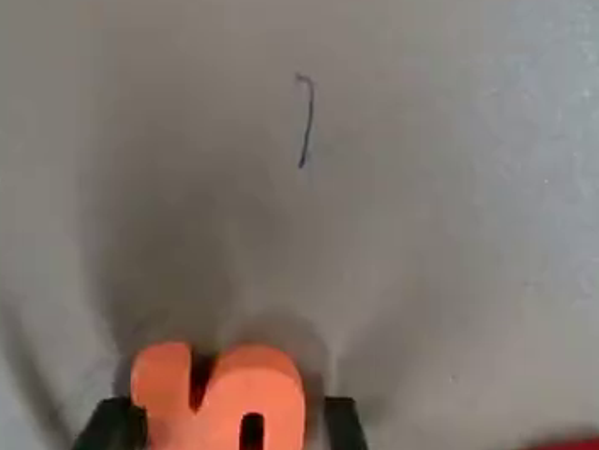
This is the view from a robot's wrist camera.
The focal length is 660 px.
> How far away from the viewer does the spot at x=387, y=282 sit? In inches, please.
~6.2 in
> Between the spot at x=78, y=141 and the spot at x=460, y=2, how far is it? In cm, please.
~9.0 cm
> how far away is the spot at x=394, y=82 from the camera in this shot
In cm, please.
~14.7 cm
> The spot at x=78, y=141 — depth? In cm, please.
~14.2 cm
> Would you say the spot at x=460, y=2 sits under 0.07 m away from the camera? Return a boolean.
false
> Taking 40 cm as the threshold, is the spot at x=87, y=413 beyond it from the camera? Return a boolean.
false
